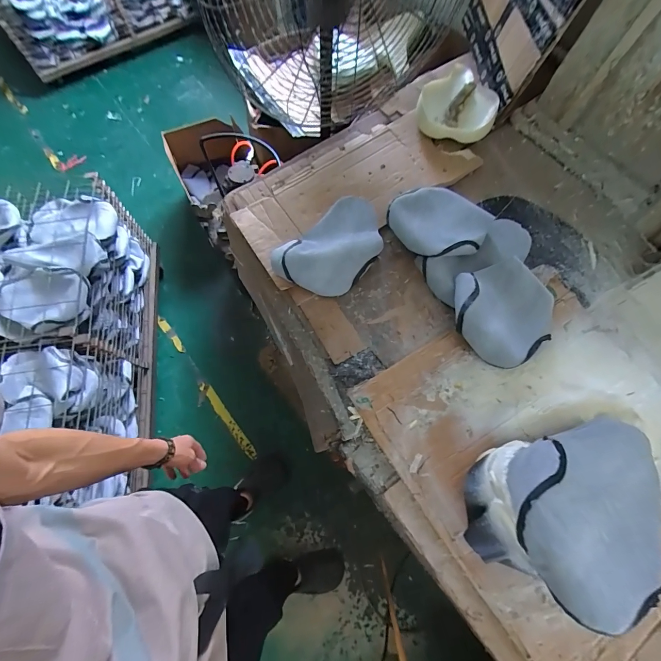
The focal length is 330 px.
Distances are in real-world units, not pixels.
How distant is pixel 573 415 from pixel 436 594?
94.0 cm

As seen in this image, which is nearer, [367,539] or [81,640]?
[81,640]

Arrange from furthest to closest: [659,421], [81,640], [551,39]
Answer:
[551,39]
[659,421]
[81,640]

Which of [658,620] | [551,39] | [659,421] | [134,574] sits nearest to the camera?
[134,574]

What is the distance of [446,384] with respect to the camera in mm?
675

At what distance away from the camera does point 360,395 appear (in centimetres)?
67.1

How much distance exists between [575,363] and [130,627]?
2.723ft

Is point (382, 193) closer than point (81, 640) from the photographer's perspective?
No

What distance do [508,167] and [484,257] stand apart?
30.7 cm

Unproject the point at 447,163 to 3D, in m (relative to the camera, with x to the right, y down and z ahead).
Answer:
(0.304, -0.434, 0.852)

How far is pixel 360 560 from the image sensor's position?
121.1 centimetres

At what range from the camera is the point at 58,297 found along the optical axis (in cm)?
101.2

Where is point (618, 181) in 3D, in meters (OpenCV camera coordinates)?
(0.716, -0.371, 0.816)

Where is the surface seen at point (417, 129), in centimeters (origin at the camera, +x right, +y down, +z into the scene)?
(22.9, -52.8, 86.1)

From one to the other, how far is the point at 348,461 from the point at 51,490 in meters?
0.47

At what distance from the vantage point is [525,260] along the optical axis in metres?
0.77

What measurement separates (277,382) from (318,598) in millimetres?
801

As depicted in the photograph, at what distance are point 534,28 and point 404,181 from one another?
1.471ft

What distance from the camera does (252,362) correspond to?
1471mm

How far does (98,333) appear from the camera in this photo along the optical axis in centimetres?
114.4

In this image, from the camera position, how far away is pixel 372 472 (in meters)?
0.66

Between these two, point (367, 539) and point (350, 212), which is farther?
point (367, 539)

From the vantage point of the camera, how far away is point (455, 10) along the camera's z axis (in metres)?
0.98
